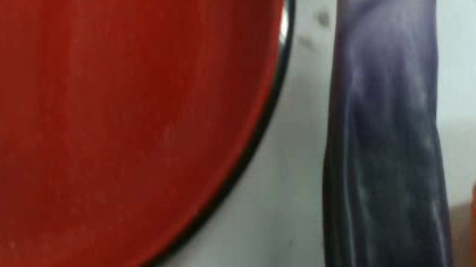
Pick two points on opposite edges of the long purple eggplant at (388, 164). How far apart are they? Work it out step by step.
Actual size: about 2.9 cm
Opposite edges: (324, 169), (442, 161)
Apparent size = sqrt((442 - 324)^2 + (169 - 161)^2) = 118 px
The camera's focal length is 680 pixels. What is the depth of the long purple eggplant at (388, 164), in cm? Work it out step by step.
Depth = focal length * actual size / apparent size = 680 * 2.9 / 118 = 16.7 cm
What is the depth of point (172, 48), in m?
0.267
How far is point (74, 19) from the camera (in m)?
0.270
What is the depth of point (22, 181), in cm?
26.1
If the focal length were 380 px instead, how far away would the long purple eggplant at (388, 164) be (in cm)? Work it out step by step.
Depth = focal length * actual size / apparent size = 380 * 2.9 / 118 = 9.3 cm
